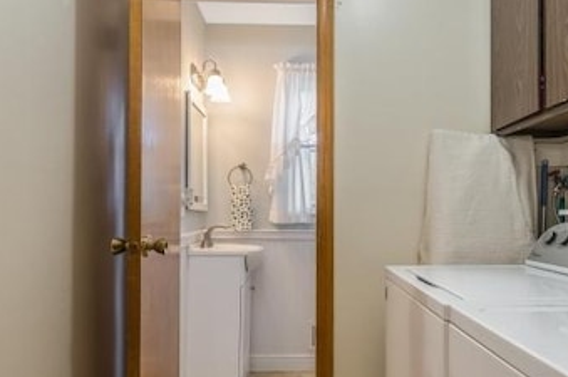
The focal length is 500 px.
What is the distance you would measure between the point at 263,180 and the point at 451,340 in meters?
2.84

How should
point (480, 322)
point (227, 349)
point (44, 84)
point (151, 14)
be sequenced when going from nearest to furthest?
point (480, 322) < point (44, 84) < point (151, 14) < point (227, 349)

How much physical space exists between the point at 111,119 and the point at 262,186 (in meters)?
2.04

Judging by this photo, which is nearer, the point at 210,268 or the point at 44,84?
the point at 44,84

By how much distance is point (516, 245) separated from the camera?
76.8 inches

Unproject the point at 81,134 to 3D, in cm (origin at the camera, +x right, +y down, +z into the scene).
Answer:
(-59, -15, 154)

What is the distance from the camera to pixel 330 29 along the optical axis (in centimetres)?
211

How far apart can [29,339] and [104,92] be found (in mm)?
857

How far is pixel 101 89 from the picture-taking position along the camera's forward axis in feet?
5.58

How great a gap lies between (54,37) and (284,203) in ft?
7.96

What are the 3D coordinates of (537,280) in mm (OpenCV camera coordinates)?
(722, 263, 1372)

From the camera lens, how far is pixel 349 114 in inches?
82.8

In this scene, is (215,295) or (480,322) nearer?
(480,322)

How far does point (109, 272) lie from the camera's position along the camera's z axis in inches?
69.1

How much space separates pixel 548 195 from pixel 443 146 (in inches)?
19.0

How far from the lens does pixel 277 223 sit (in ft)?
12.1

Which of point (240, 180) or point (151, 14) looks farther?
point (240, 180)

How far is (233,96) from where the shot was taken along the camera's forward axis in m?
3.83

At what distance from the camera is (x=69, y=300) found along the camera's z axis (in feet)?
4.69

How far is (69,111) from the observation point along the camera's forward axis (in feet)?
4.78

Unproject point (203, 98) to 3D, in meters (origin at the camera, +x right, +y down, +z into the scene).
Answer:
(-0.55, -0.62, 3.58)

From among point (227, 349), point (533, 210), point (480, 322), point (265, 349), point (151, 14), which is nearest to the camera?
point (480, 322)

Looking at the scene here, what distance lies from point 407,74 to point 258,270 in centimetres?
201
